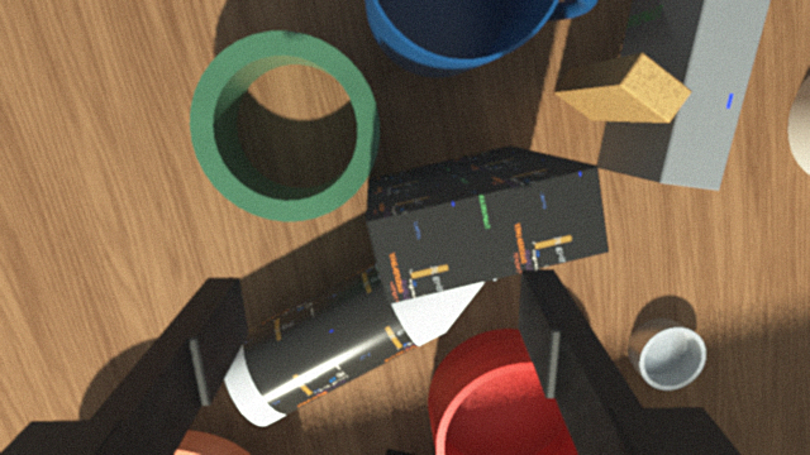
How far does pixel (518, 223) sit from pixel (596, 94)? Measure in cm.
11.1
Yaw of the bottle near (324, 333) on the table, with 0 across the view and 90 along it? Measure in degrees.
28
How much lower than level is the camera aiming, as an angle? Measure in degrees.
77
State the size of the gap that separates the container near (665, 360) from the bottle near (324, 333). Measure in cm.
11.6
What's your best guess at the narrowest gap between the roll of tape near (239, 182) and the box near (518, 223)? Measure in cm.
0.4
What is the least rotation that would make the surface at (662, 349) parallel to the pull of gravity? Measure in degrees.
90
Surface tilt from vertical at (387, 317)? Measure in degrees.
79
